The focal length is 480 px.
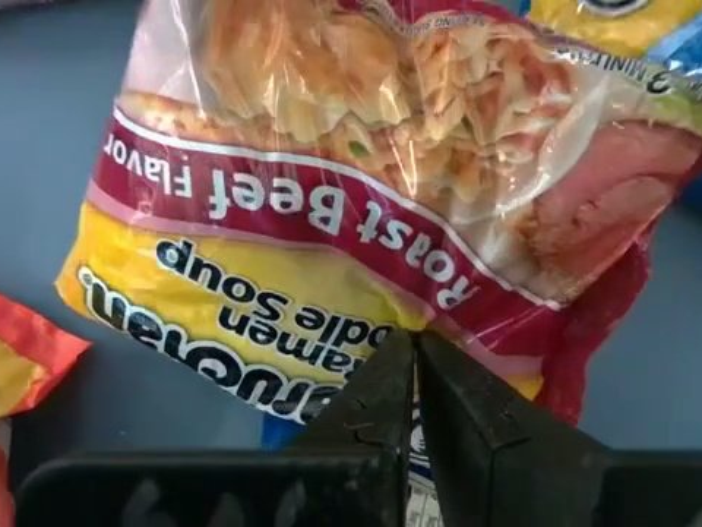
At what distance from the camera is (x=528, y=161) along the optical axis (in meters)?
0.085

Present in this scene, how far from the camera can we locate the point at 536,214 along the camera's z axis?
0.086 m

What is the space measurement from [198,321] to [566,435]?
0.236 feet

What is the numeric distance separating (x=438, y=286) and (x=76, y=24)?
139 millimetres

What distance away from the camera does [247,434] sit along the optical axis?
13.7 centimetres

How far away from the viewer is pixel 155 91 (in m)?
0.088

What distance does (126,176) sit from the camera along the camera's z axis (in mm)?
93

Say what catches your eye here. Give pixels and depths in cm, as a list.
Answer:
- Roast Beef packet (382, 220): 8.8 cm

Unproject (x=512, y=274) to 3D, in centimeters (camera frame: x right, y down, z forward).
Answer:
(3.2, 0.2, 9.1)

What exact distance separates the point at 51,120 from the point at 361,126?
4.49 inches

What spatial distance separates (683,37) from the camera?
107 millimetres

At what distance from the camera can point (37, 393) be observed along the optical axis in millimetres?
123

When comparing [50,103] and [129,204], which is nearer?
[129,204]

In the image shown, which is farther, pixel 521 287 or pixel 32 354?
pixel 32 354

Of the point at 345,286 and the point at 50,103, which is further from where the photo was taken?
the point at 50,103

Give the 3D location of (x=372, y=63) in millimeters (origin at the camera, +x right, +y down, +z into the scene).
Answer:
(4, -36, 86)

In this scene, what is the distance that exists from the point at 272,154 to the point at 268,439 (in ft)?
0.233

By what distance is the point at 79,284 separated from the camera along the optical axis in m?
0.103
